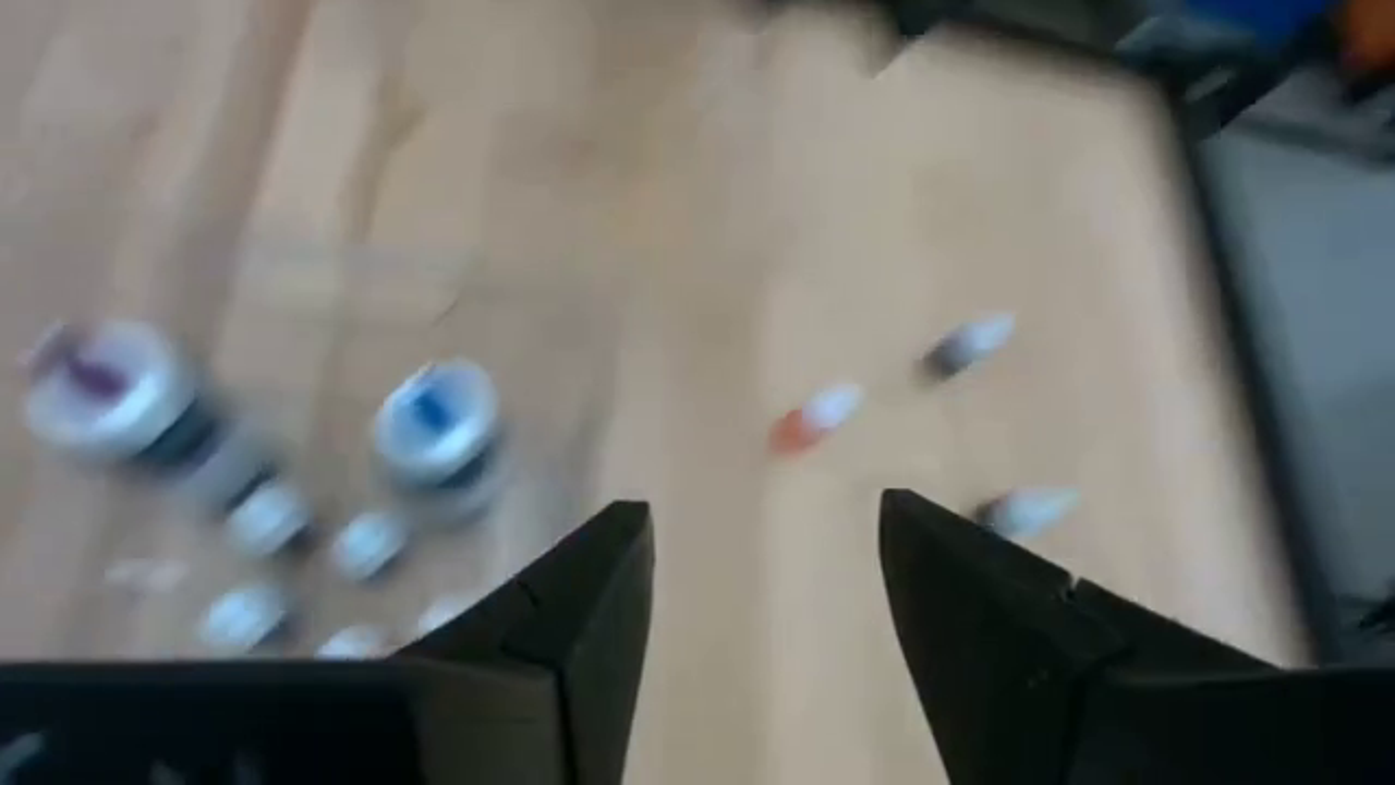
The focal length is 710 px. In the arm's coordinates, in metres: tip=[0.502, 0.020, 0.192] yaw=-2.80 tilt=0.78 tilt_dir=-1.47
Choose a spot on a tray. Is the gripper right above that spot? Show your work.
Tray: at (546, 389)
Going straight down, the gripper lands at: (616, 621)
Offset right in the picture ≈ -0.035 m
Offset up in the picture ≈ 0.094 m
Picture right, in the arm's axes = (cos(yaw), sin(yaw)) = (cos(-2.80), sin(-2.80)) = (-0.942, -0.335)
Picture up, in the arm's axes = (-sin(yaw), cos(yaw)) = (0.335, -0.942)
Move = offset right · picture right + offset up · picture up = -0.035 · (-0.942, -0.335) + 0.094 · (0.335, -0.942) = (0.064, -0.077) m
Goal = tip + move = (0.502, 0.020) + (0.064, -0.077) = (0.566, -0.057) m
Distance to move = √(0.064² + (-0.077)²) = 0.100 m
Lined up (within 0.02 m)? 0.100 ≥ 0.02, so no
